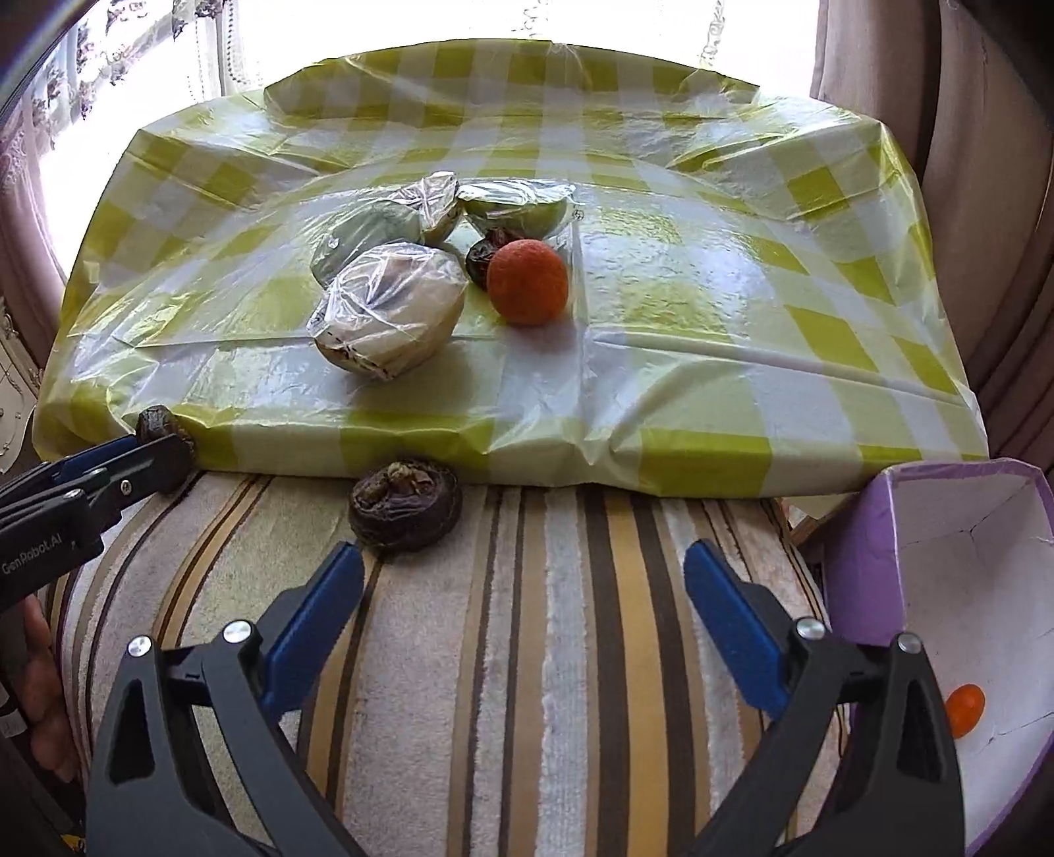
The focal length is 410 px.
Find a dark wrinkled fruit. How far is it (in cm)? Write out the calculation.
Position in the image: (408, 504)
Edge pixels: (405, 460), (405, 550)
Size in pixels = 550 - 460 = 90 px
True size ≈ 2.9 cm
Distance = focal length · true size / size in pixels = 410 · 2.9 / 90 = 13.2 cm
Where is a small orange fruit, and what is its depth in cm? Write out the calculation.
Position in the image: (525, 275)
Edge pixels: (486, 282), (568, 282)
Size in pixels = 568 - 486 = 82 px
True size ≈ 3.5 cm
Distance = focal length · true size / size in pixels = 410 · 3.5 / 82 = 17.5 cm
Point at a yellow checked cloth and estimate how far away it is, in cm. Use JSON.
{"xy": [755, 337], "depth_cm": 18.5}
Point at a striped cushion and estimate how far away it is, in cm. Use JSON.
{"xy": [525, 685], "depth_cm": 9.3}
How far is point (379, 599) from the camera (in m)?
0.112
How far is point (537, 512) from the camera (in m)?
0.144
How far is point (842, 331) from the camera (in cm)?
19.9
